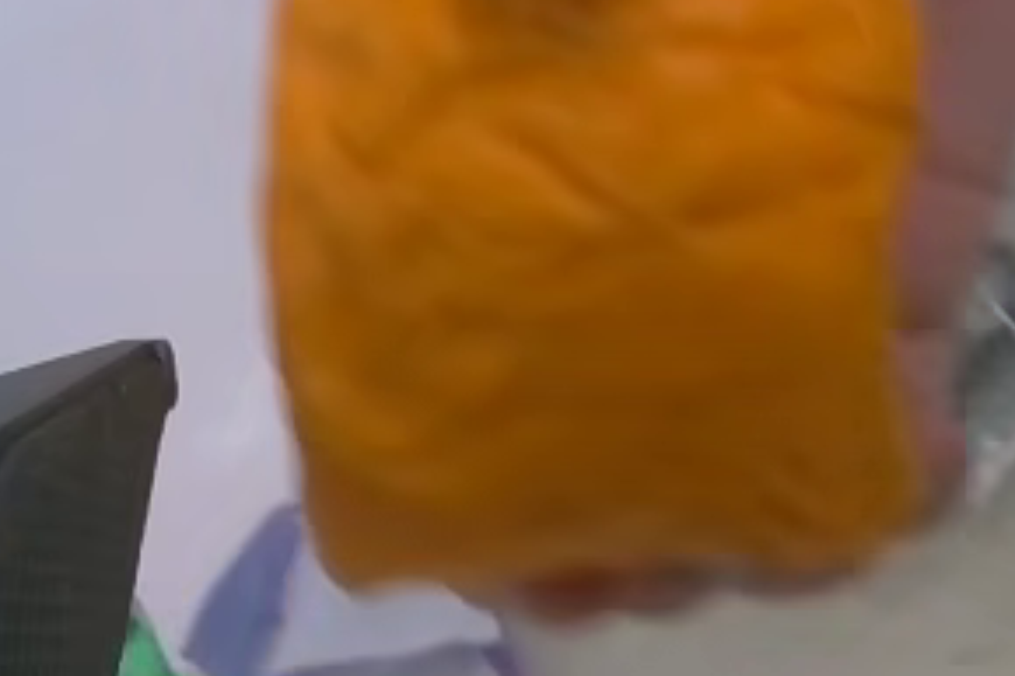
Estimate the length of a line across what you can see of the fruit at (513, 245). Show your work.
True span ≈ 5.0 cm
Edges: (263, 268), (905, 211)
Apparent span = √((905 − 263)² + (268 − 211)²) = 645 px
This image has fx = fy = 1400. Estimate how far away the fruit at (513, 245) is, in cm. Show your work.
Distance = focal length × true span / apparent span = 1400 × 5.0 / 645 = 10.9 cm
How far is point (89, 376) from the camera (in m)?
0.09
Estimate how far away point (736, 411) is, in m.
0.11
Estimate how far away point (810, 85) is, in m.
0.10
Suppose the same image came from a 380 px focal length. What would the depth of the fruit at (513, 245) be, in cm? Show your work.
Distance = focal length × true span / apparent span = 380 × 5.0 / 645 = 2.9 cm
